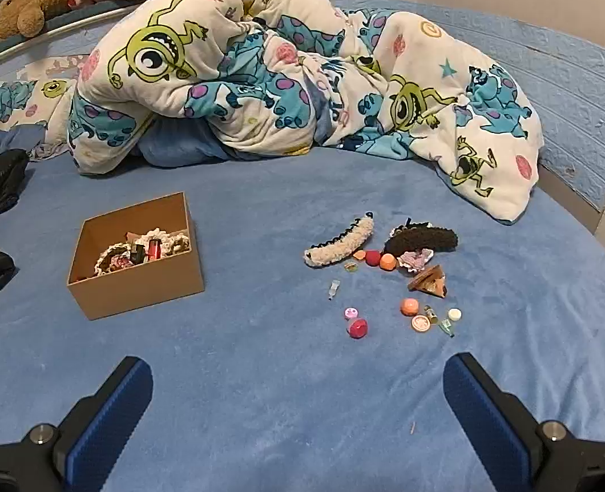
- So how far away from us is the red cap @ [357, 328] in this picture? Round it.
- That's 43 cm.
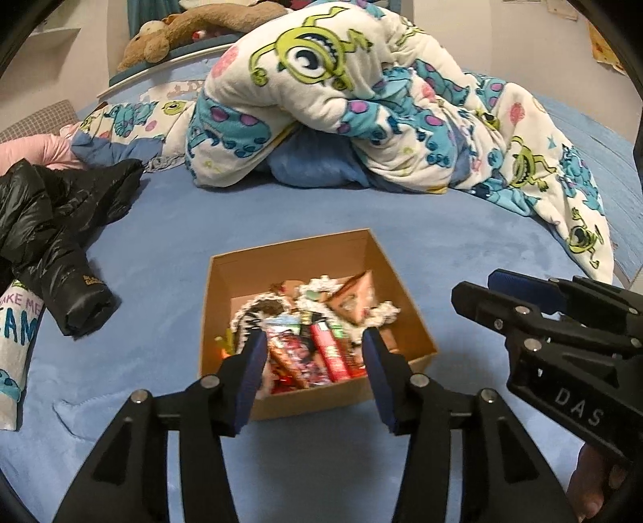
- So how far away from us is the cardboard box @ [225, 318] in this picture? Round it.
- That's 29 cm.
